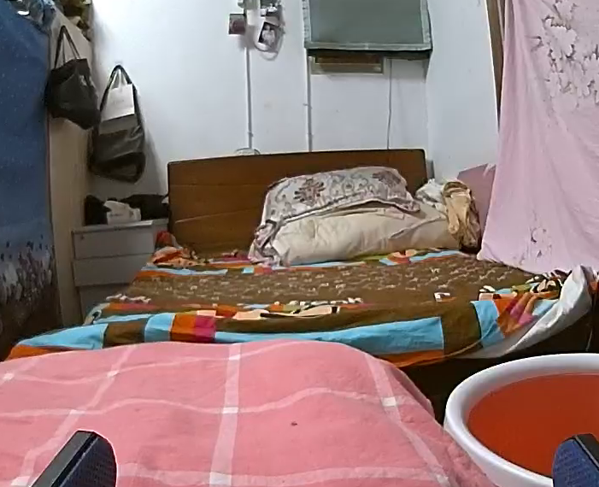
Say whether the spot at pixel [361, 438] is located less than 14 cm from the camera that shot this. Write 1 for yes and 0 for no.
0
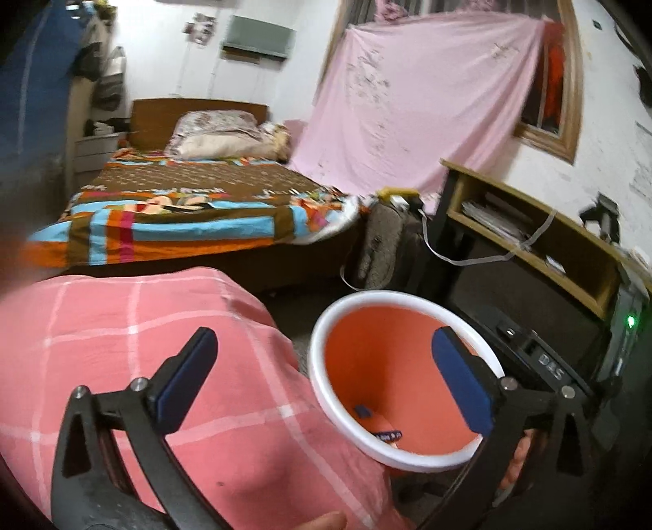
Say whether the spot at pixel [381, 133] is located less than 80 cm from the camera that shot this. Write 1 for yes and 0 for no.
0
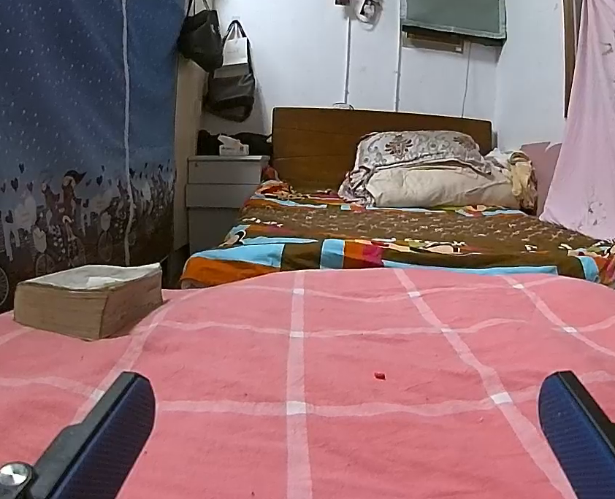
Say whether the spot at pixel [5, 403] is located less than 40 cm from the camera that shot this. Write 1 for yes and 0 for no.
1
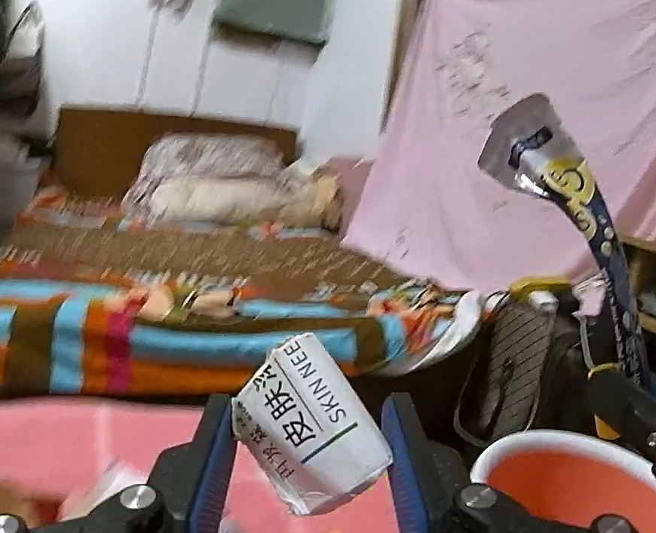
Say whether the spot at pixel [199, 225] is located less than 140 cm from the camera that shot this. Write 1 for yes and 0 for no.
0
